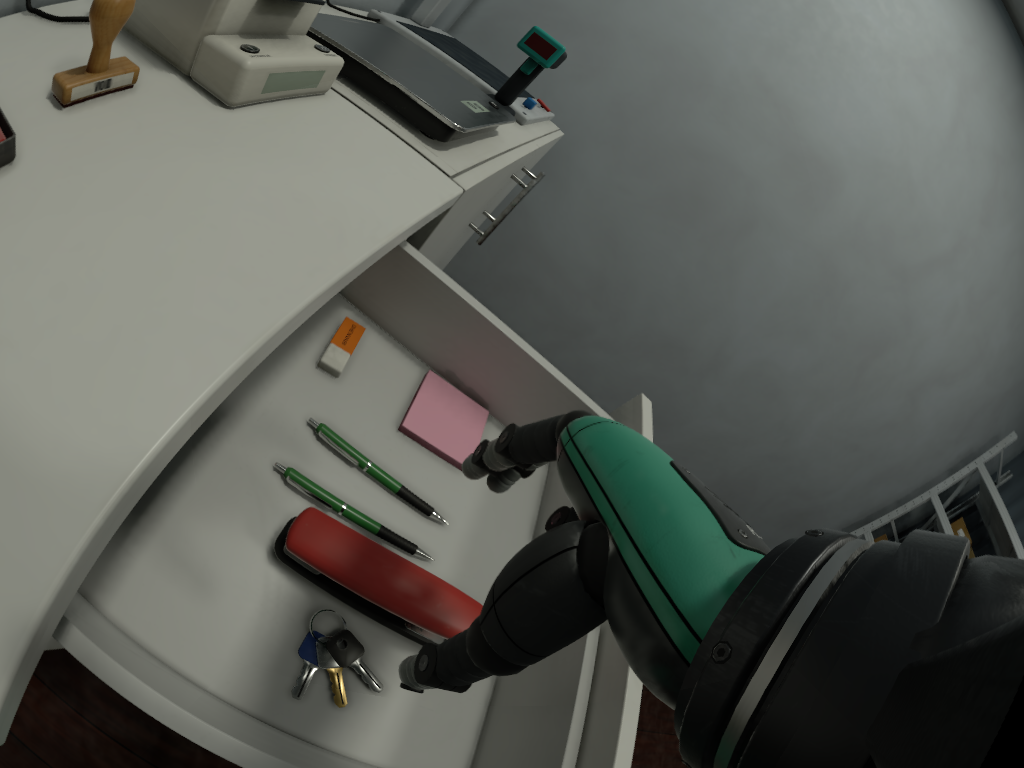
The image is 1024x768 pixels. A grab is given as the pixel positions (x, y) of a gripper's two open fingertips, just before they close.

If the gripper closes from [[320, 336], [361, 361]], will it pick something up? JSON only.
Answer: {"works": true}

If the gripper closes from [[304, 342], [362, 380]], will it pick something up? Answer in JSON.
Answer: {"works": true}

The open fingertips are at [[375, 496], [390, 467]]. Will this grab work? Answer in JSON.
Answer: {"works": true}

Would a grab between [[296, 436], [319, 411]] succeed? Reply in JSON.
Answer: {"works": false, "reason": "off_balance"}

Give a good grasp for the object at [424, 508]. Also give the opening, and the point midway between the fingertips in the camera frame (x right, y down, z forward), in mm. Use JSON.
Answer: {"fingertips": [[368, 491], [385, 463]], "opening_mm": 31, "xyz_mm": [-108, 74, 309]}

